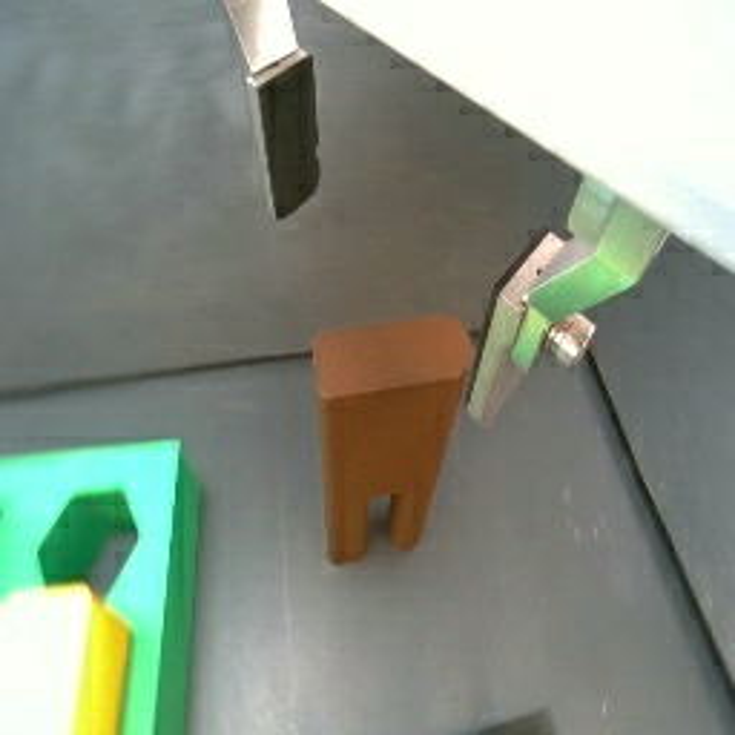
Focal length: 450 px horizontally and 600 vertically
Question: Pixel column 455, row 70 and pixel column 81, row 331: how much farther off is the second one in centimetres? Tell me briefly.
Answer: Estimated 25.9 centimeters.

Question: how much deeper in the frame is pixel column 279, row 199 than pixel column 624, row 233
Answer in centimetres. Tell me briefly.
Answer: About 8.5 centimeters further away.

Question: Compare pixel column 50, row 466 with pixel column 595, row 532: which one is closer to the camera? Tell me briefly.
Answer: Pixel column 50, row 466 is nearer the lens.

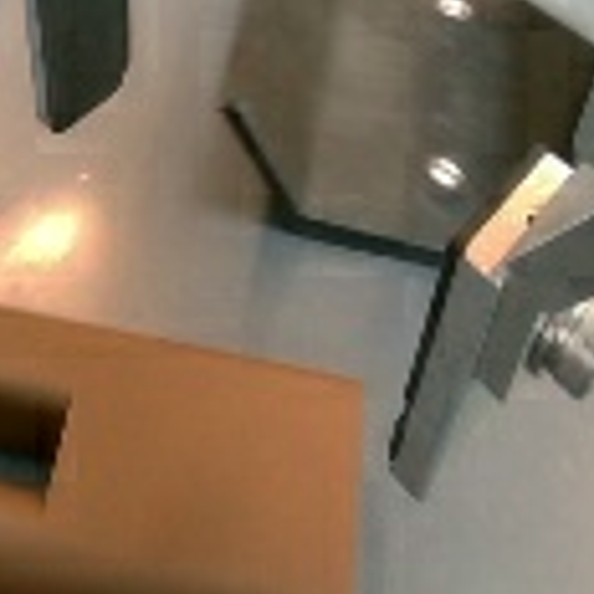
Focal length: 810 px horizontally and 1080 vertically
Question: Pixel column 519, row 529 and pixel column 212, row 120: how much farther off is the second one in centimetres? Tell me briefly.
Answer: Estimated 7.4 centimeters.

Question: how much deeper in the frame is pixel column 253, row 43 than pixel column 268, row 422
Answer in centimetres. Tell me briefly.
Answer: About 6.3 centimeters further away.

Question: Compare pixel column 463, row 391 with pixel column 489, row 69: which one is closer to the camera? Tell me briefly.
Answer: Pixel column 463, row 391 is nearer the lens.

